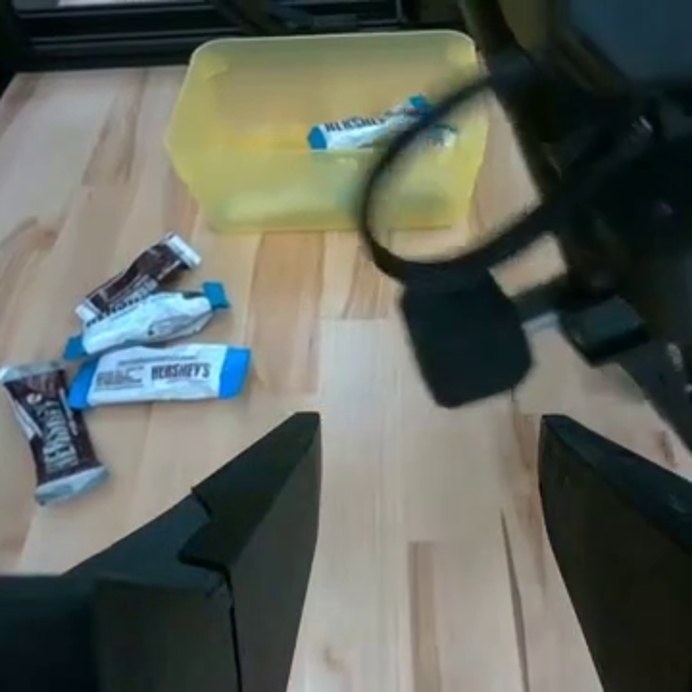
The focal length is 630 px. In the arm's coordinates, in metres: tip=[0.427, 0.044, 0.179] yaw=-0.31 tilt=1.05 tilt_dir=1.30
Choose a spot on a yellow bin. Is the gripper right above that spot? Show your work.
Yellow bin: pixel (270, 87)
Where the gripper would land: (440, 677)
Error right in the picture ≈ -0.101 m
Error up in the picture ≈ 0.369 m
Picture right, in the arm's axes = (cos(yaw), sin(yaw)) = (cos(-0.31), sin(-0.31)) = (0.952, -0.305)
Picture up, in the arm's axes = (-sin(yaw), cos(yaw)) = (0.305, 0.952)
Move = error right × picture right + error up × picture up = -0.101 × (0.952, -0.305) + 0.369 × (0.305, 0.952) = (0.016, 0.382) m
Goal = tip + move = (0.427, 0.044) + (0.016, 0.382) = (0.443, 0.426) m
Length of the move = √(0.016² + 0.382²) = 0.382 m
Lined up (within 0.02 m)? 0.382 ≥ 0.02, so no
